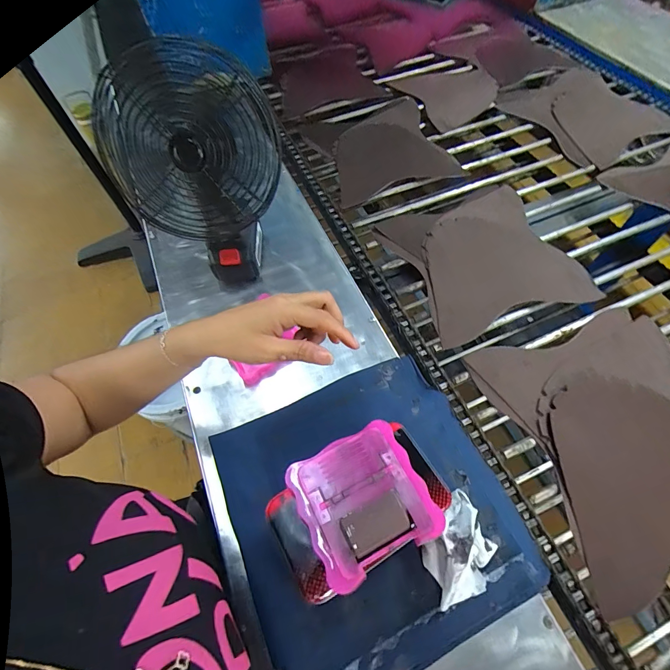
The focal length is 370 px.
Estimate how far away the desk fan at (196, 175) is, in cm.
51.8
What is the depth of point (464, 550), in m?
0.356
